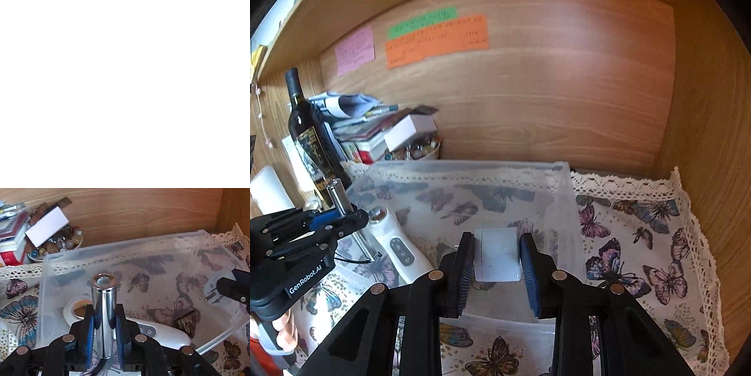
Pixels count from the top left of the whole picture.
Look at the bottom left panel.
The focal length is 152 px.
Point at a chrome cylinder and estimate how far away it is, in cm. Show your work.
Location: (104, 308)
Edge pixels: (94, 315), (115, 316)
Size in pixels = sqrt((115 - 94)^2 + (316 - 315)^2) = 21 px
Real size ≈ 1.4 cm
Depth = focal length * real size / size in pixels = 152 * 1.4 / 21 = 10.1 cm
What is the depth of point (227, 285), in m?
0.115
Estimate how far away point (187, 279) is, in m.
0.232
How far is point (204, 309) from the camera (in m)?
0.184
